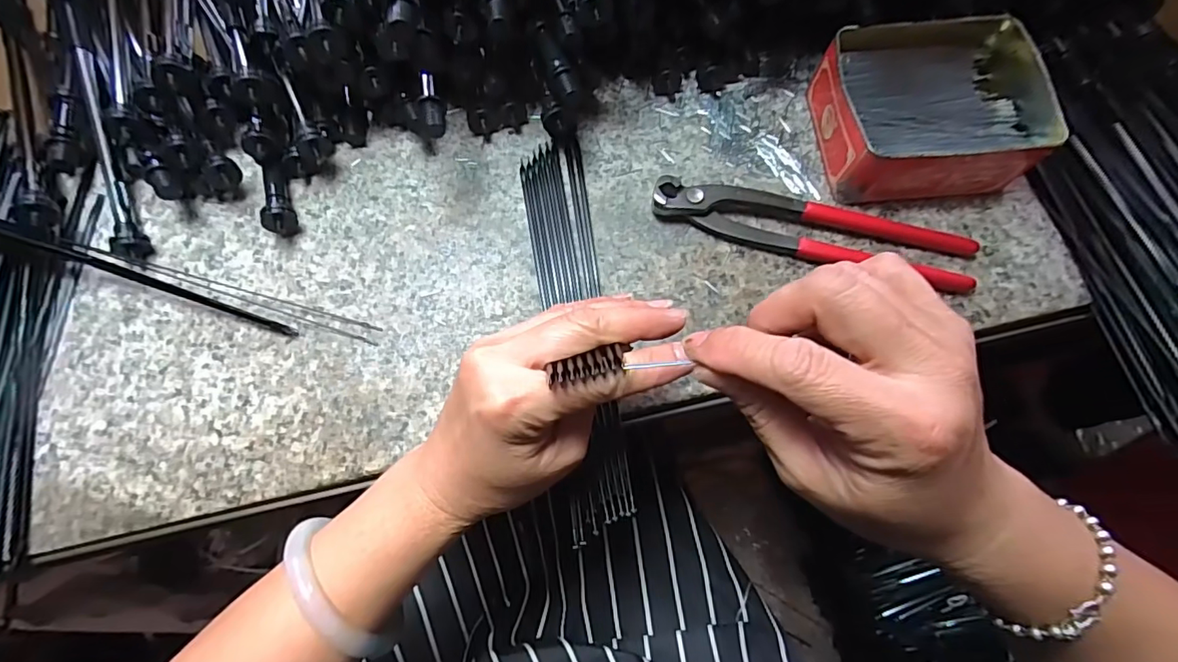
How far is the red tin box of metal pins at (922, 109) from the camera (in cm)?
32.7
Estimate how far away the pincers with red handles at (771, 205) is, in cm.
32.5
